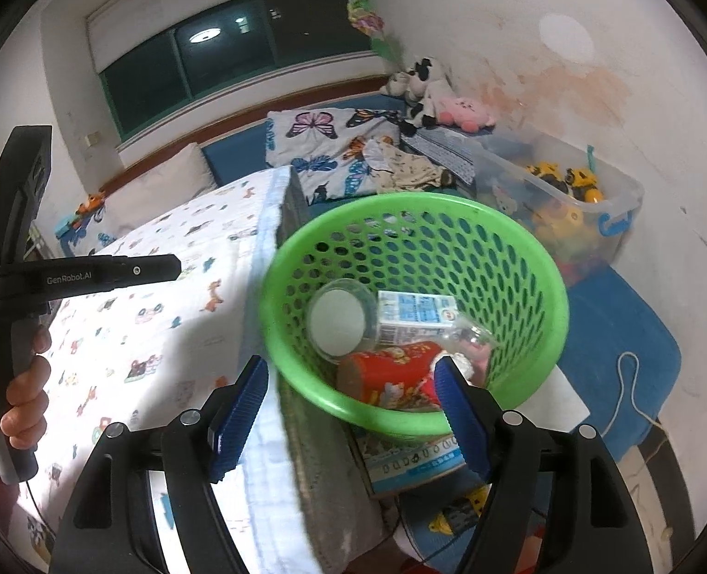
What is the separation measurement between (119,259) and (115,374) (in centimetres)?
19.7

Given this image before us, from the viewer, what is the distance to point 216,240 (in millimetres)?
374

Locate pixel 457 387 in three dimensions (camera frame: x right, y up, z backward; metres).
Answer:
(0.037, -0.035, -0.092)

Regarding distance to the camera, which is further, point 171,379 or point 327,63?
point 327,63

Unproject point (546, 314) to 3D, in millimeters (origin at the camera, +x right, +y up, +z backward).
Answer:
(160, -23, -197)

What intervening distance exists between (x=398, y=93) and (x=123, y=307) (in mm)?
1330

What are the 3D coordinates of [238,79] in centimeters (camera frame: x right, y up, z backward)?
(-80.2, 145.9, -147.9)

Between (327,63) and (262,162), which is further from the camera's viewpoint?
(327,63)

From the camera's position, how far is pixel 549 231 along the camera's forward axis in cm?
48.9

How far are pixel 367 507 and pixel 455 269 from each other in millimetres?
312

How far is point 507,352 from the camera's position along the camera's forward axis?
0.893ft

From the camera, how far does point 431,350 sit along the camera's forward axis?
11.34 inches

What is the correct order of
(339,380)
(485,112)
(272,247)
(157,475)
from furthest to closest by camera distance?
(485,112), (272,247), (339,380), (157,475)

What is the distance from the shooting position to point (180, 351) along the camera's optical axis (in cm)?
22.9

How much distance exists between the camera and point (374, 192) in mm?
1015

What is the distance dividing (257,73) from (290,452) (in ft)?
7.141

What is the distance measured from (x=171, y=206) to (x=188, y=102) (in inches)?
44.88

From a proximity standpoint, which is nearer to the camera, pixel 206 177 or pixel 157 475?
pixel 157 475

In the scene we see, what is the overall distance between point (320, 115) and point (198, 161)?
1.901 ft

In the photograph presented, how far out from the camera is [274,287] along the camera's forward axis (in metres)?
0.239

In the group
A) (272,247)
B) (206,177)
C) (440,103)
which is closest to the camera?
(272,247)

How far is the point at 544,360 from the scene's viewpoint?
0.157m

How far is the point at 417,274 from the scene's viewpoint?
0.385m
